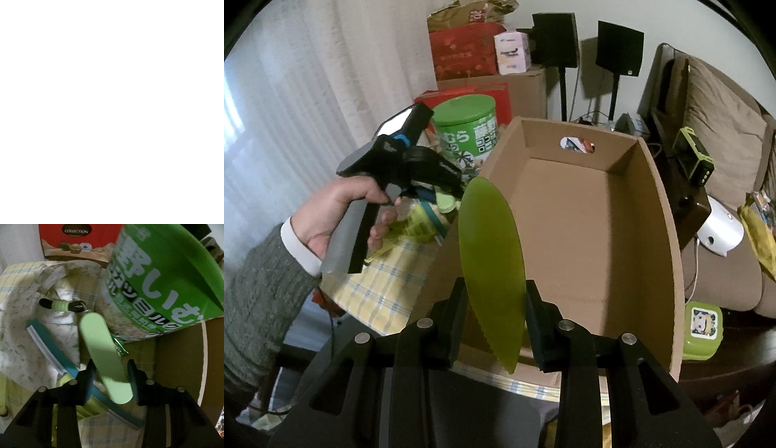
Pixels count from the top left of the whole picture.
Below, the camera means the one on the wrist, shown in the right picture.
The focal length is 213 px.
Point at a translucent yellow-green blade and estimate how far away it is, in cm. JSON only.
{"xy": [491, 262], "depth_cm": 10.6}
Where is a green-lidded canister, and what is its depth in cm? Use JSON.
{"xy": [467, 134], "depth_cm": 27.0}
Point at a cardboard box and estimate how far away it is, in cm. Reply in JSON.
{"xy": [662, 220], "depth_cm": 18.7}
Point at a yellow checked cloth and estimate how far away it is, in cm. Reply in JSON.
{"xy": [379, 293], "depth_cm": 26.8}
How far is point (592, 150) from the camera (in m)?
0.333
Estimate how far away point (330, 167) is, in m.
0.462
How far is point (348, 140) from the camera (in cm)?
42.7
